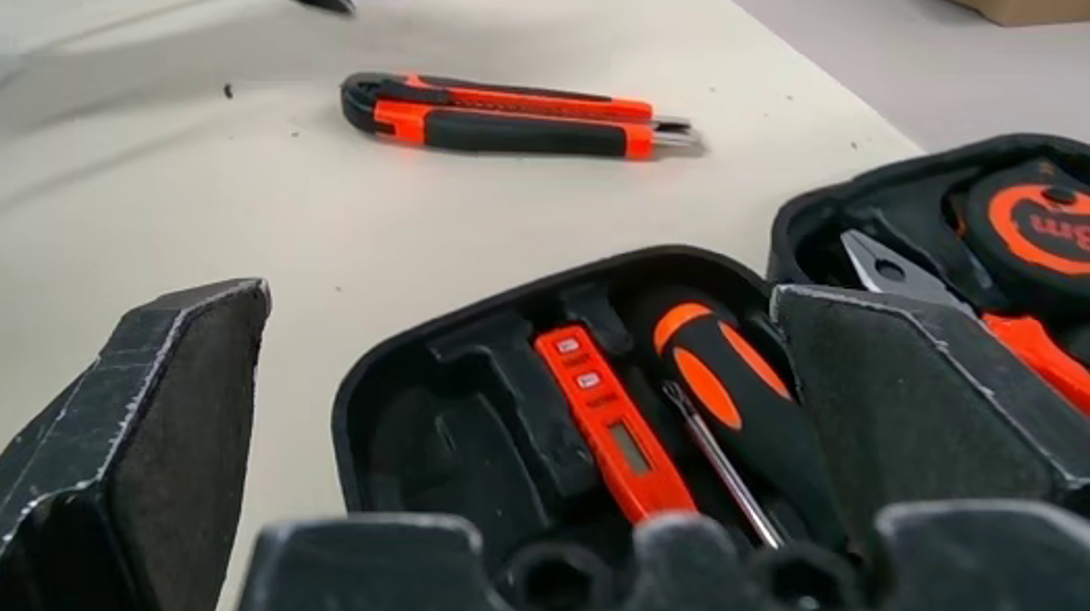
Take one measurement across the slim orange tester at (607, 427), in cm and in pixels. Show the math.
Actual size ≈ 1.8 cm
Edges: (586, 440), (639, 409)
Apparent size = sqrt((639 - 586)^2 + (440 - 409)^2) = 61 px
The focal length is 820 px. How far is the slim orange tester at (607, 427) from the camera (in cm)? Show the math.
Depth = focal length * actual size / apparent size = 820 * 1.8 / 61 = 24.2 cm
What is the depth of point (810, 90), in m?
0.359
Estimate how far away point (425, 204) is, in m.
0.333
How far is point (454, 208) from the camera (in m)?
0.329
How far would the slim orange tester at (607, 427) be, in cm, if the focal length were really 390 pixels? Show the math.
Depth = focal length * actual size / apparent size = 390 * 1.8 / 61 = 11.5 cm
